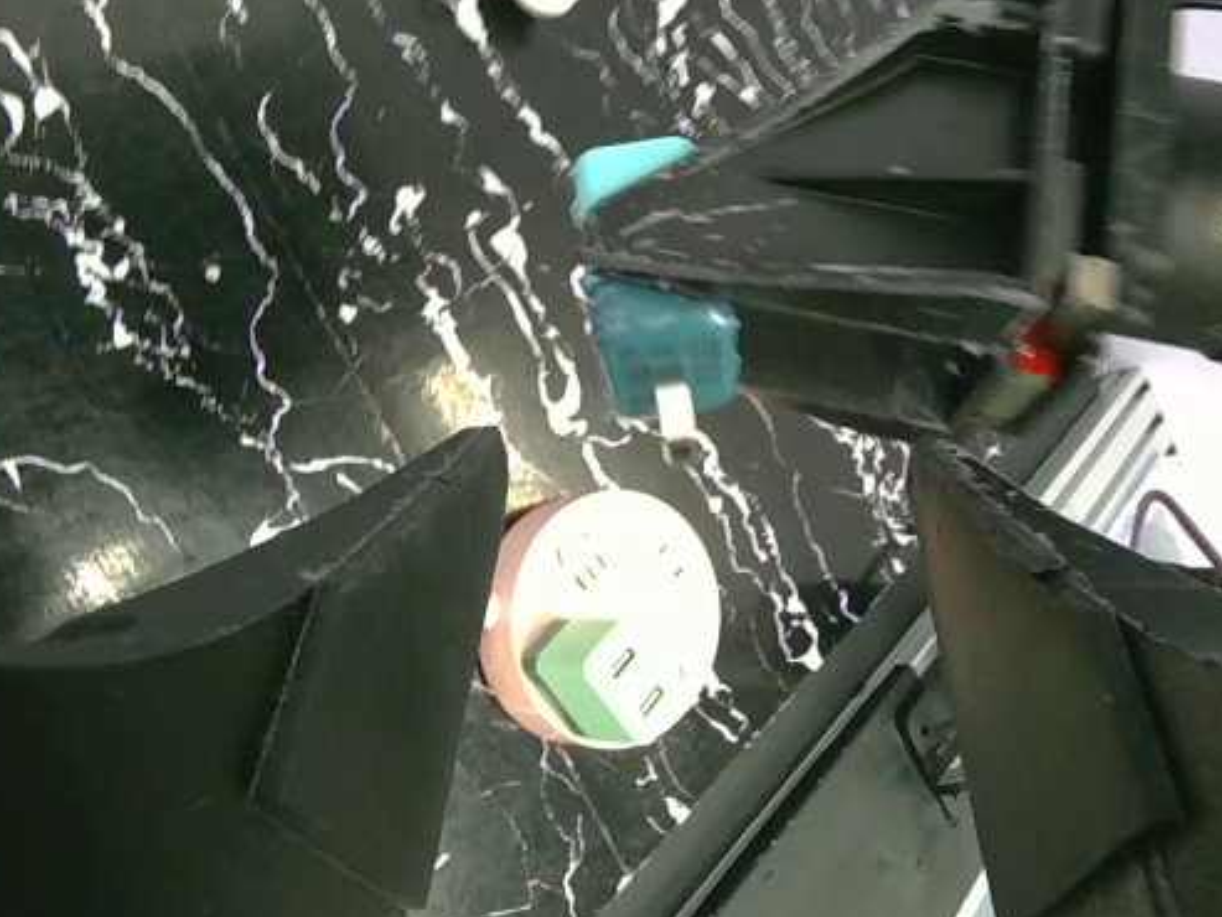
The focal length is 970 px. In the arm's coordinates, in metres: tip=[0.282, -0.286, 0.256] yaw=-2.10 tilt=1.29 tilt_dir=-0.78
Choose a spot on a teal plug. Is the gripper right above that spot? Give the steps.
Teal plug: at (655, 335)
Going straight down, the gripper lands at: (245, 576)
Offset right in the picture ≈ 0.007 m
Offset up in the picture ≈ 0.030 m
Picture right, in the arm's axes = (cos(yaw), sin(yaw)) = (cos(-2.10), sin(-2.10)) = (-0.505, -0.863)
Picture up, in the arm's axes = (-sin(yaw), cos(yaw)) = (0.863, -0.505)
Move = offset right × picture right + offset up × picture up = 0.007 × (-0.505, -0.863) + 0.030 × (0.863, -0.505) = (0.022, -0.021) m
Target = tip + move = (0.282, -0.286) + (0.022, -0.021) = (0.304, -0.307) m
Length of the move = √(0.022² + (-0.021)²) = 0.030 m
Lined up (within 0.02 m)? 0.030 ≥ 0.02, so no
